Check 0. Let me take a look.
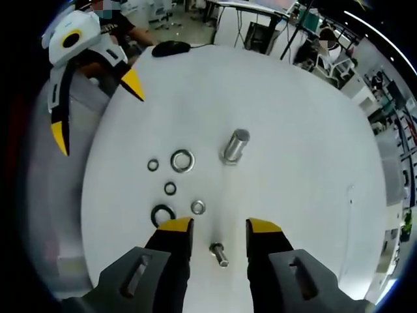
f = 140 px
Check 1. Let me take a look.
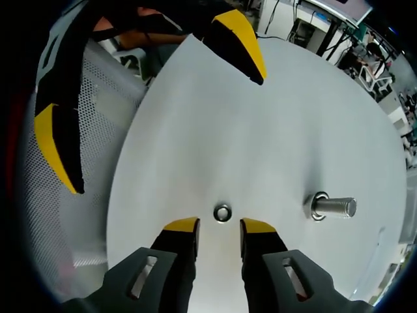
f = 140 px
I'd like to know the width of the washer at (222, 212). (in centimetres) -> 1.9 cm
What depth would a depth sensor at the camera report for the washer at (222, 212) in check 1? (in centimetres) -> 13.5 cm
